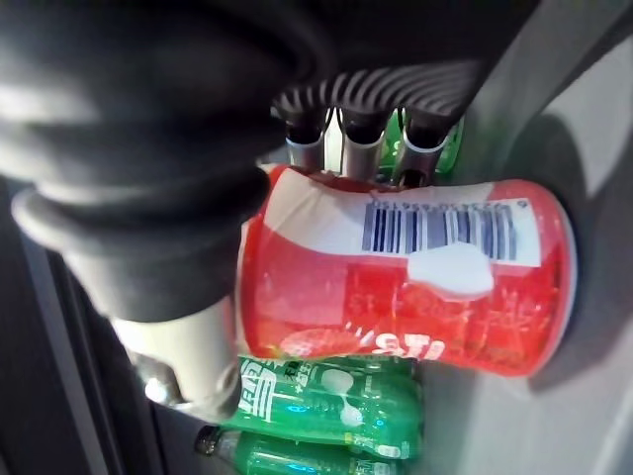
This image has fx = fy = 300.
what is distance of the spot at (264, 374) to the camera
(Unit: cm) 20.4cm
How far off is the spot at (403, 147) from whoever took this picture, in cm? 11.2cm
Tell me the distance from the viewpoint to the spot at (333, 330). (Unit: cm) 7.7cm
